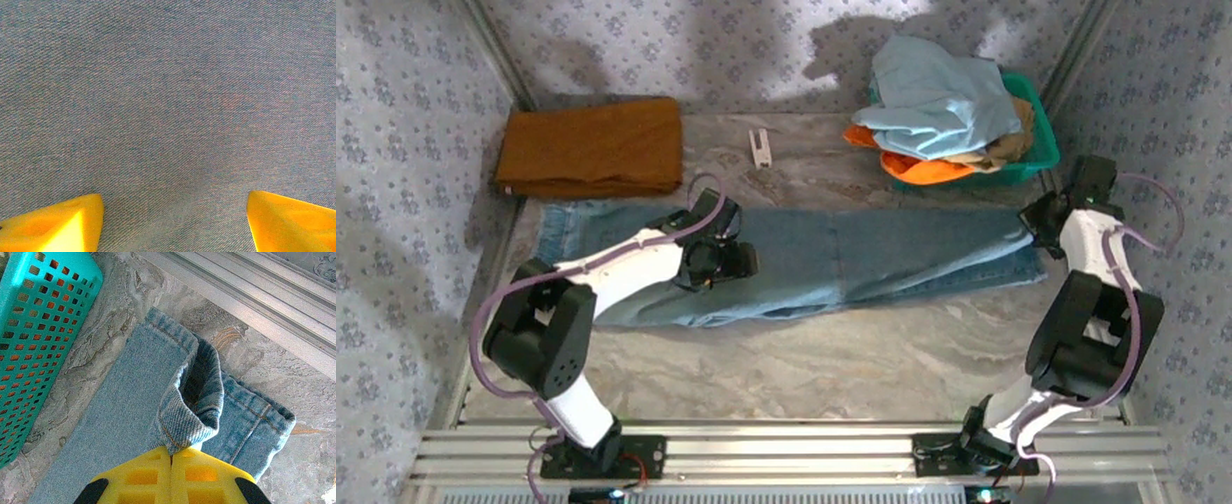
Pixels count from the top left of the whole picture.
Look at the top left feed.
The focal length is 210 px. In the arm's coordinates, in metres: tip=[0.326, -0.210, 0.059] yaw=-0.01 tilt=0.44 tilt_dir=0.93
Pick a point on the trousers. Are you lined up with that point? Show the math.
Trousers: at (168, 105)
Spot straight below the gripper: (164, 189)
Offset right in the image ≈ 0.003 m
Offset up in the image ≈ 0.044 m
Image right, in the arm's axes = (cos(yaw), sin(yaw)) = (cos(-0.01), sin(-0.01)) = (1.000, -0.010)
Image up, in the arm's axes = (-sin(yaw), cos(yaw)) = (0.010, 1.000)
Move = offset right × image right + offset up × image up = 0.003 × (1.000, -0.010) + 0.044 × (0.010, 1.000) = (0.003, 0.044) m
New position = tip + move = (0.326, -0.210) + (0.003, 0.044) = (0.329, -0.166) m
Distance to move = √(0.003² + 0.044²) = 0.044 m
Lined up (within 0.02 m)? 0.044 ≥ 0.02, so no
